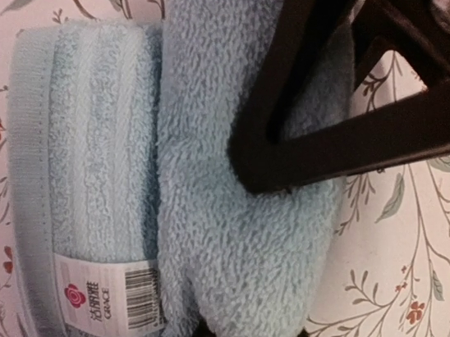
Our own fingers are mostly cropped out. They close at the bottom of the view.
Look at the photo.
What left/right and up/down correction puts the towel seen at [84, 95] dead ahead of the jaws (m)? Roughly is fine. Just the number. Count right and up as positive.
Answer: [-0.05, 0.08]
